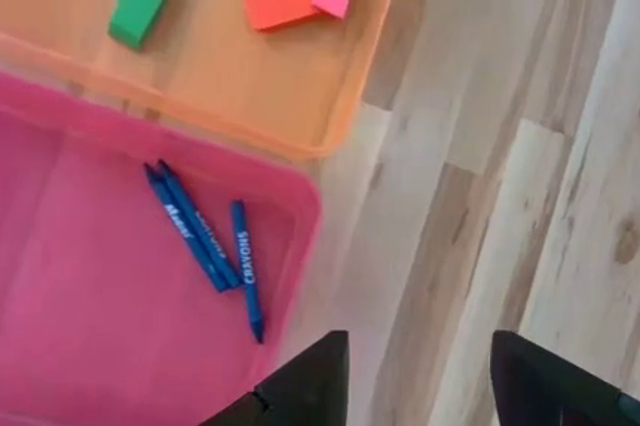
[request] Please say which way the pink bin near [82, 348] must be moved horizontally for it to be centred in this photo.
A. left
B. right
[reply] B
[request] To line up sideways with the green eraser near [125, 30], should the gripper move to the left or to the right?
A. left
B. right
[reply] A
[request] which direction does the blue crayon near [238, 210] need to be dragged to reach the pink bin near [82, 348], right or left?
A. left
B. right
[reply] A
